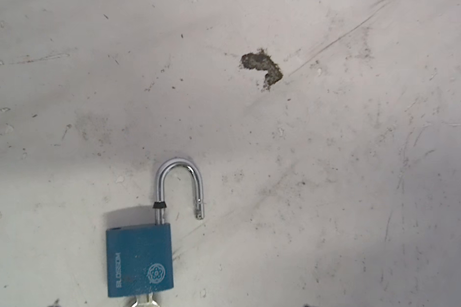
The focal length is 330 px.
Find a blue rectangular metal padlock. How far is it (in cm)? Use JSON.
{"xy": [138, 245], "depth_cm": 18.9}
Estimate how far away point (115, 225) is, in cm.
20.1
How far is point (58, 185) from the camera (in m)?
0.196
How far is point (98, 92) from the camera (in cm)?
20.7
